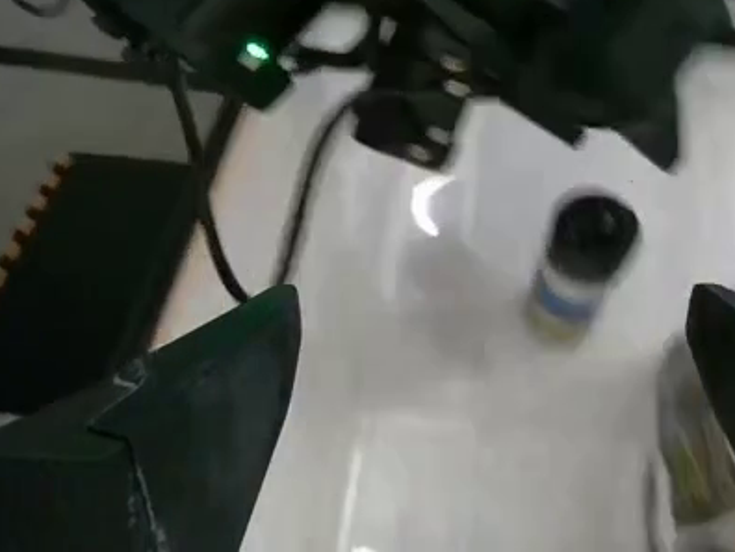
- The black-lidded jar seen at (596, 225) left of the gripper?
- no
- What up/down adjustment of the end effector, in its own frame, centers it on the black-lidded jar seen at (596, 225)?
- down by 0.052 m
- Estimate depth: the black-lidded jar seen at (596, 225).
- 0.296 m
